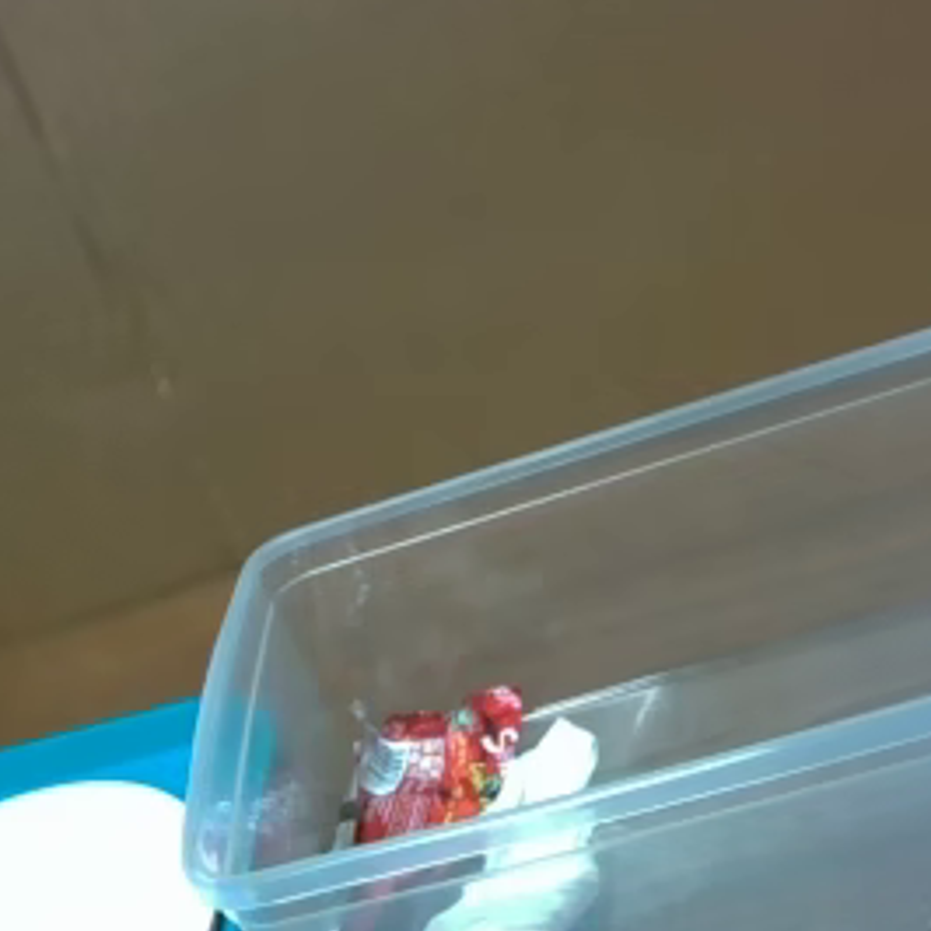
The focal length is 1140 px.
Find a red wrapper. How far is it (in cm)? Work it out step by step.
Pixel: (432, 754)
Edge pixels: (358, 787), (516, 742)
Apparent size = √((516 - 358)² + (787 - 742)²) = 164 px
Physical size ≈ 5.8 cm
Depth = focal length · physical size / apparent size = 1140 · 5.8 / 164 = 40.3 cm
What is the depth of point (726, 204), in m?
0.562
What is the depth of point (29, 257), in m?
0.583
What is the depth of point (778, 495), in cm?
40.9
